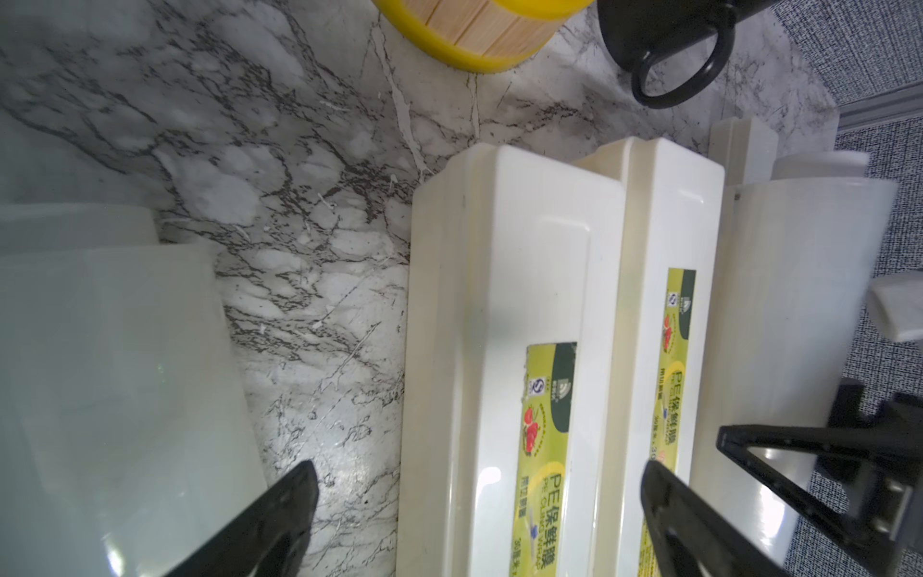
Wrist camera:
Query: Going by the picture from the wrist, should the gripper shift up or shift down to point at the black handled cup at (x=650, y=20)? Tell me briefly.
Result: Up.
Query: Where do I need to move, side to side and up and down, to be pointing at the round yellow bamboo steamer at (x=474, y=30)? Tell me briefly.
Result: You'd go 0.1 cm right and 12.7 cm up.
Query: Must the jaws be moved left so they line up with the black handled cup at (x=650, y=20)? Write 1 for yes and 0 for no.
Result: 0
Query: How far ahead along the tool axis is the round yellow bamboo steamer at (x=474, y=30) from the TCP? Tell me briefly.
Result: Around 14.2 cm forward.
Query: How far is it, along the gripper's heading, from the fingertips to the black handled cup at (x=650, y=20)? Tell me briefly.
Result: About 21.8 cm.
